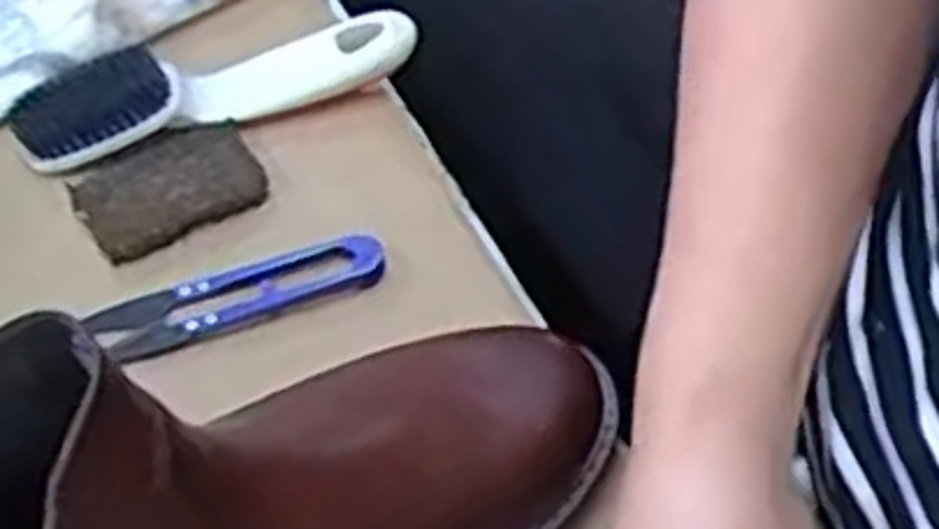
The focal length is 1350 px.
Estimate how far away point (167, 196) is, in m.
0.53
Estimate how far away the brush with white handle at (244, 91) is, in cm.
55.8
